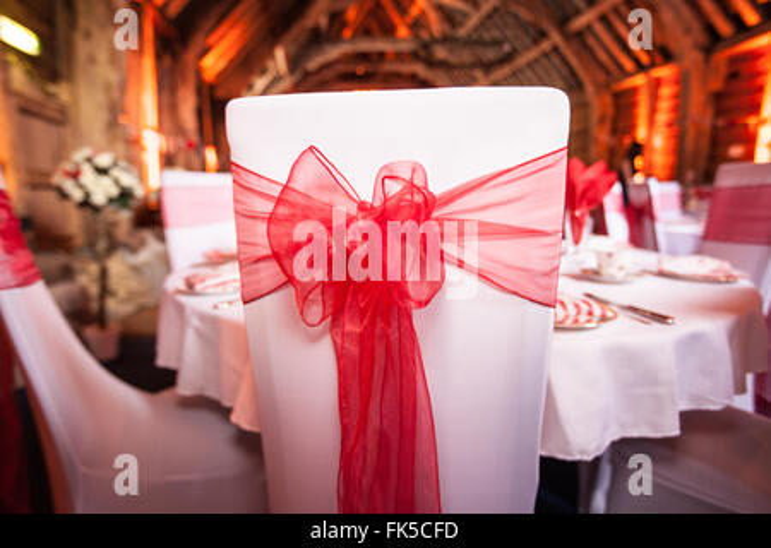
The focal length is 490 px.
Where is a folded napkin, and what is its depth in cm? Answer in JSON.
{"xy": [585, 192], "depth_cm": 117.6}
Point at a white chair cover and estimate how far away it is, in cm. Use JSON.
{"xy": [449, 327], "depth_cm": 62.3}
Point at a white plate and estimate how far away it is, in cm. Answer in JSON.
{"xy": [605, 278], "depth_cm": 111.2}
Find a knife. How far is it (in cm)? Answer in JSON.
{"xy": [636, 310], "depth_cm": 87.9}
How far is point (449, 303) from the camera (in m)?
0.618
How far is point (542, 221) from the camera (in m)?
0.594
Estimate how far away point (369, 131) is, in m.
0.579
